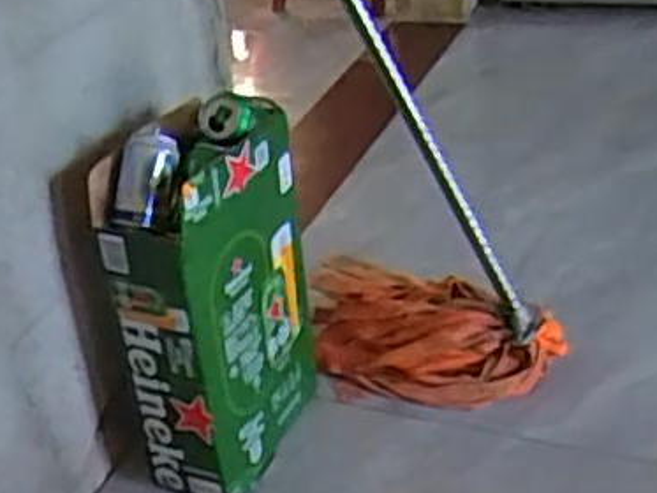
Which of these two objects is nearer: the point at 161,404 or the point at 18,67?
the point at 18,67

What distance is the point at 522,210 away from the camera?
1938 millimetres

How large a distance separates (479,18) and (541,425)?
1.645 metres

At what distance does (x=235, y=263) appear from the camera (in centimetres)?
125.3

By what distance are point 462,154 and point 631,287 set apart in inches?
19.70

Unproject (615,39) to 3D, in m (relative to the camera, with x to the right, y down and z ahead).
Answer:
(0.682, -0.493, 2.542)

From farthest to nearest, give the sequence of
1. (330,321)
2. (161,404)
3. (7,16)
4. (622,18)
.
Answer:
(622,18)
(330,321)
(161,404)
(7,16)

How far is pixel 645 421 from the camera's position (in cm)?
143.7

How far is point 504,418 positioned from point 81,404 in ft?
1.910

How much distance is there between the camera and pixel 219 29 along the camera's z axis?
61.25 inches

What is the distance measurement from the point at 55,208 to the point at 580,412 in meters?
0.772

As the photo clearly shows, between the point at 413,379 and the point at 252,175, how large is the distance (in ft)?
1.405

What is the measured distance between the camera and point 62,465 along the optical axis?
1.331 m

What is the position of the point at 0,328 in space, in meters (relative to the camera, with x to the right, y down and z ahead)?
(-0.370, 0.092, 1.161)

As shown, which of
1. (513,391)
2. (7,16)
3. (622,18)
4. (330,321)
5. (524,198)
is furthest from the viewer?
(622,18)

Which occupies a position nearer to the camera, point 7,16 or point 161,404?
point 7,16

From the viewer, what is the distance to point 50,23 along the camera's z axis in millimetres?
1184

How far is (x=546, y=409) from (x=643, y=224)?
0.560 metres

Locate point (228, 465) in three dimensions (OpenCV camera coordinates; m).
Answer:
(-0.128, 0.278, 1.321)

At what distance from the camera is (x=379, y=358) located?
1.546 metres

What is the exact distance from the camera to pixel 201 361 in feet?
4.097

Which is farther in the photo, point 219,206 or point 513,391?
point 513,391

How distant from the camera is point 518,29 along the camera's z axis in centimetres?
273.6
